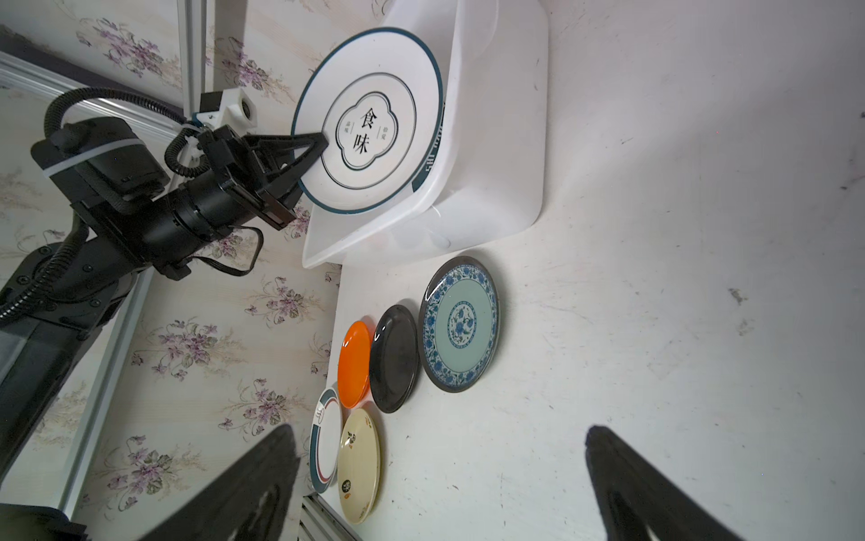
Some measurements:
The vertical direction in the image that takes the gripper toward the white plate at pixel (371, 98) is up.
The sideways direction that takes the gripper toward the white plate at pixel (371, 98) is left.
Increasing the gripper's distance from the teal-patterned plate at pixel (457, 318) requires a lateral move to the left.
